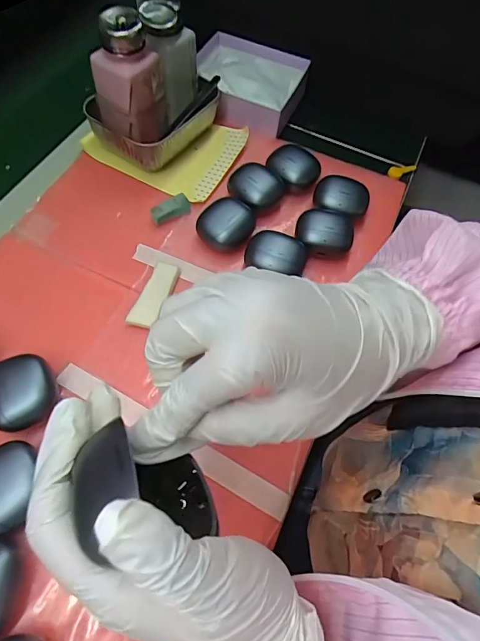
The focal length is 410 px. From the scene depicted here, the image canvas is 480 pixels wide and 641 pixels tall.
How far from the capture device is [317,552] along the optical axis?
27.0cm

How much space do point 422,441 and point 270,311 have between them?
0.133 m

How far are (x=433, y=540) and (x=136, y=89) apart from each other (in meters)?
0.406

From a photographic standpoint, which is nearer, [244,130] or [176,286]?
[176,286]

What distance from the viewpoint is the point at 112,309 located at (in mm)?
369

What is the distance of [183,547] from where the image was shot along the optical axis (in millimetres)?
131

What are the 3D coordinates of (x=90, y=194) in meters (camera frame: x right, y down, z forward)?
(-0.157, -0.132, 0.426)

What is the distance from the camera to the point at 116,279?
0.382m

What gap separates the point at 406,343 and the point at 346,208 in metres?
0.262

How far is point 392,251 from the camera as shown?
0.275m

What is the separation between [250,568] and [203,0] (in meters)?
0.569

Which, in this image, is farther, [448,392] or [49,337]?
[49,337]

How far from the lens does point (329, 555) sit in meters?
0.264

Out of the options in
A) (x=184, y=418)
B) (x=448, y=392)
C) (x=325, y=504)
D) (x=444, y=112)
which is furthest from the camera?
(x=444, y=112)

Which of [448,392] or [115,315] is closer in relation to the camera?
[448,392]

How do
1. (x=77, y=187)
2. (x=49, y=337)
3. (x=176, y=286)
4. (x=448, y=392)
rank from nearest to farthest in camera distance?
(x=448, y=392) → (x=49, y=337) → (x=176, y=286) → (x=77, y=187)

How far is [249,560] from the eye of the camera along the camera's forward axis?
0.152 metres

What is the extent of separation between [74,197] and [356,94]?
15.28 inches

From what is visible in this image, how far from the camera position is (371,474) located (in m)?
0.255

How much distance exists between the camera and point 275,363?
0.160 meters

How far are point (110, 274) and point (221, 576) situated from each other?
0.989ft

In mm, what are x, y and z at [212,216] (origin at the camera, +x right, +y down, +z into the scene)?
(-27, -101, 397)

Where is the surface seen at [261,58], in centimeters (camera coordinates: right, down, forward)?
(2.7, -33.0, 51.7)
